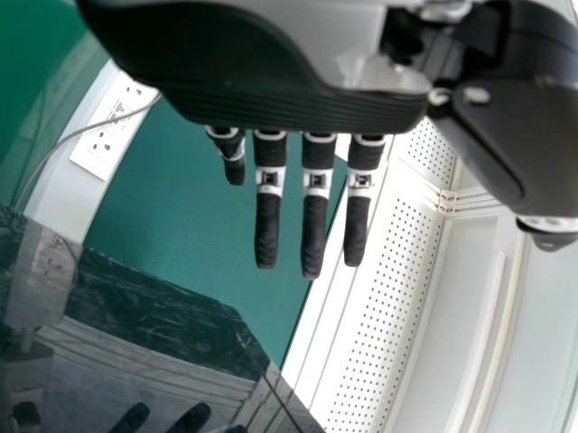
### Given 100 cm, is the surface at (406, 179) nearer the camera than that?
yes

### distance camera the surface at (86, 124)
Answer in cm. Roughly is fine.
44 cm

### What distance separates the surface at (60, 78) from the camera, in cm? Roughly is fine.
40 cm

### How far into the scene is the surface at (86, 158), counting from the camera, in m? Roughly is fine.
0.45 m

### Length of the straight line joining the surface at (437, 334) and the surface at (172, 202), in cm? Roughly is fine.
55 cm

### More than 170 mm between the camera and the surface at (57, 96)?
yes

